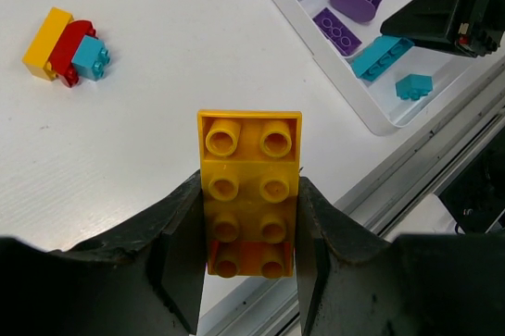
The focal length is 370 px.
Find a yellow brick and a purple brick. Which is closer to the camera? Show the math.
Yellow brick: pixel (37, 56), depth ~ 33.6 cm
Purple brick: pixel (337, 32), depth ~ 44.6 cm
Depths: 33.6 < 44.6
Closer: yellow brick
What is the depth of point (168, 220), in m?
0.092
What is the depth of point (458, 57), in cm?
51.9
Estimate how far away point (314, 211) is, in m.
0.100
